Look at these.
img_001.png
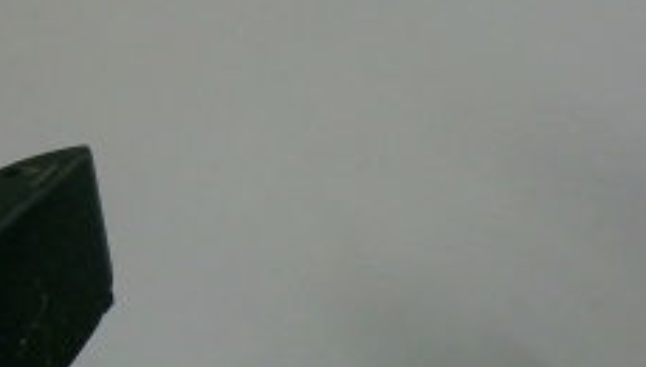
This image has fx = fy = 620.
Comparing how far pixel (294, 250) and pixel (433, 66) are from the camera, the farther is pixel (433, 66).
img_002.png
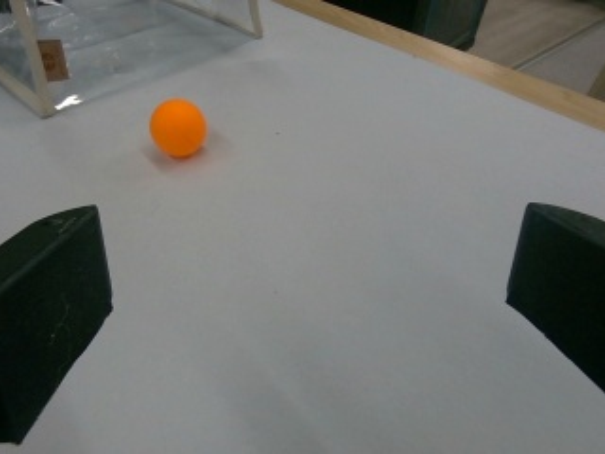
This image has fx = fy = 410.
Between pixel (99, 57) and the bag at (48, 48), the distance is 4.3 in.
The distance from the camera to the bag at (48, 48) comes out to 12.2 in.
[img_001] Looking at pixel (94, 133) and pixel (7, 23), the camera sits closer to pixel (94, 133).
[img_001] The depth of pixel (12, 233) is 2.7 in.
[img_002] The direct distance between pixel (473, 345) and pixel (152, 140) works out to 10.3 in.
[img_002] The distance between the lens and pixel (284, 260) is 9.4 in.
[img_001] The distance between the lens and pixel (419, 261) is 6.4 in.
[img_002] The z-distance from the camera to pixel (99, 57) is 16.3 in.
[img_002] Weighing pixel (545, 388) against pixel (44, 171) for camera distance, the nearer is pixel (545, 388).
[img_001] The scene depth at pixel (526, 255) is 6.1 in.
